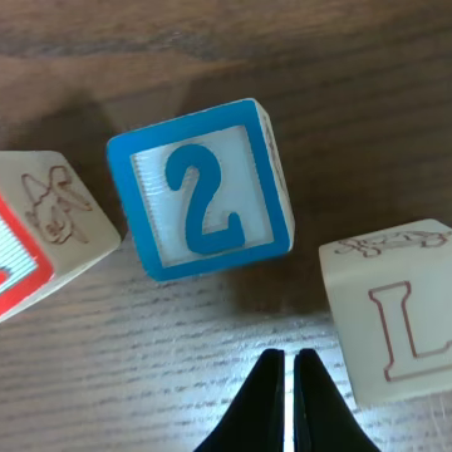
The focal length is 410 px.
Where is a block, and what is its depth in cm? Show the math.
Location: (197, 170)
Edges: (183, 117), (223, 267)
Span in the image = sqrt((223 - 183)^2 + (267 - 117)^2) = 155 px
Real span ≈ 2.9 cm
Depth = focal length * real span / span in the image = 410 * 2.9 / 155 = 7.7 cm
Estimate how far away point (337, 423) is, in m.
0.06
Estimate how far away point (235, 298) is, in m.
0.11
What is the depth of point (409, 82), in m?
0.10
